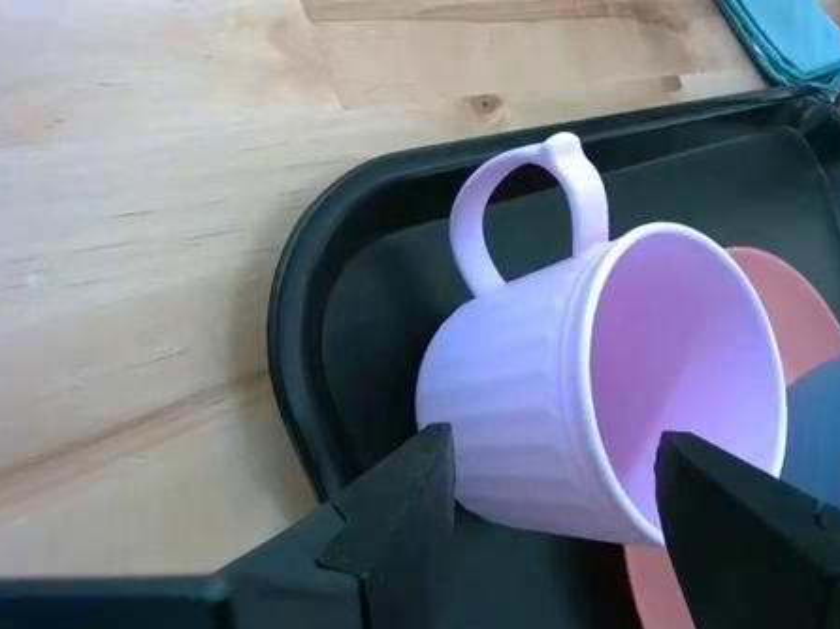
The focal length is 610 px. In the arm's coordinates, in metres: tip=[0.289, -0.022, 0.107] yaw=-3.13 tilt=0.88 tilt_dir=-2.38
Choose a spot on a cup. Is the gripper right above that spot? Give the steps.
Cup: pixel (552, 394)
Where the gripper would land: (333, 458)
Gap right in the image ≈ 0.020 m
Gap up in the image ≈ 0.014 m
Image right, in the arm's axes = (cos(yaw), sin(yaw)) = (cos(-3.13), sin(-3.13)) = (-1.000, -0.012)
Image up, in the arm's axes = (-sin(yaw), cos(yaw)) = (0.012, -1.000)
Move = gap right * image right + gap up * image up = 0.020 * (-1.000, -0.012) + 0.014 * (0.012, -1.000) = (-0.020, -0.014) m
Target = tip + move = (0.289, -0.022) + (-0.020, -0.014) = (0.269, -0.036) m
Distance to move = sqrt((-0.020)^2 + (-0.014)^2) = 0.024 m
Lined up (within 0.02 m)? 0.024 >= 0.02, so no
